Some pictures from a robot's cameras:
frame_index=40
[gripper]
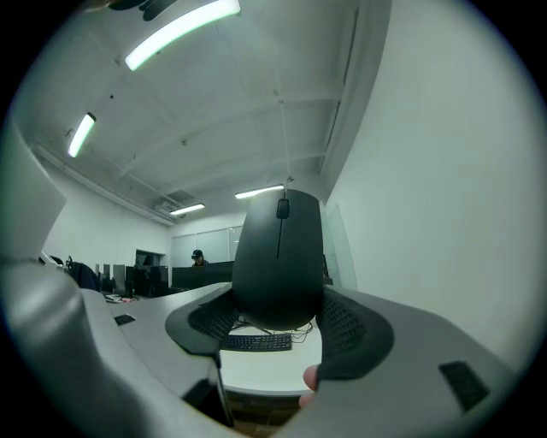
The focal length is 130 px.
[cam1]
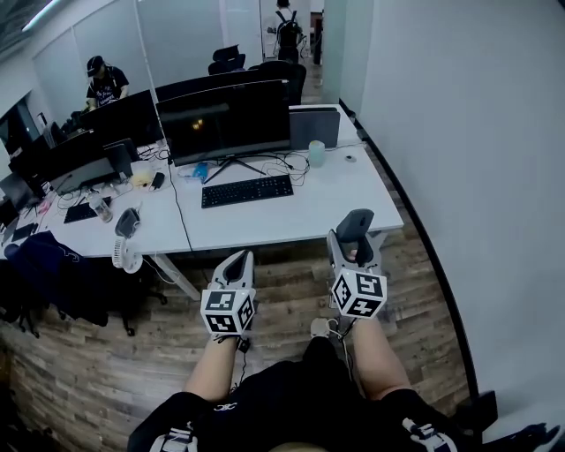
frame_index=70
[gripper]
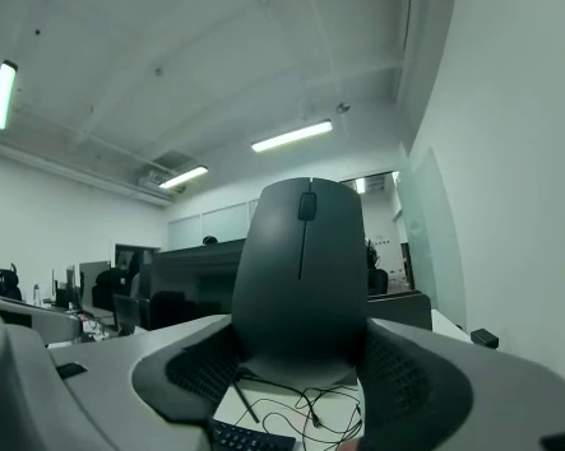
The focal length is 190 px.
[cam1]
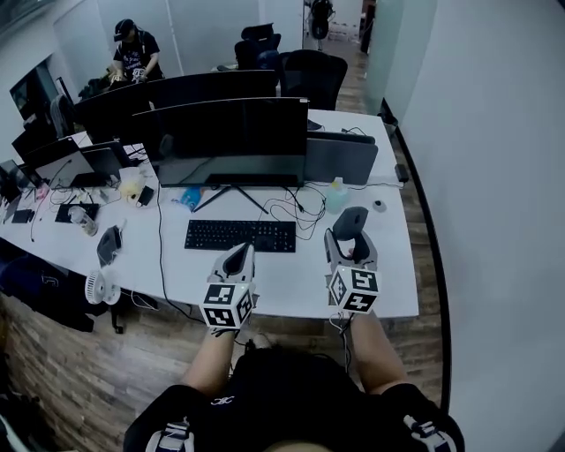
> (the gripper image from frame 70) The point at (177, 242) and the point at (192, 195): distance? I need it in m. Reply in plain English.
Straight line: 1.38 m.
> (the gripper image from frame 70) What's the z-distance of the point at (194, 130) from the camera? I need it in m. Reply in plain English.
It's about 3.50 m away.
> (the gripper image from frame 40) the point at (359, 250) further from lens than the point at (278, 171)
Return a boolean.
False
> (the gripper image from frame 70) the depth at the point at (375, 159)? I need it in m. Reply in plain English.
It's roughly 3.30 m from the lens.
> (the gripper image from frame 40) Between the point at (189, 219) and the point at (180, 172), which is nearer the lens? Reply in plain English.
The point at (180, 172) is nearer the lens.
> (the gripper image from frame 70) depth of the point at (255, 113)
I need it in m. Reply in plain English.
The depth is 3.60 m.
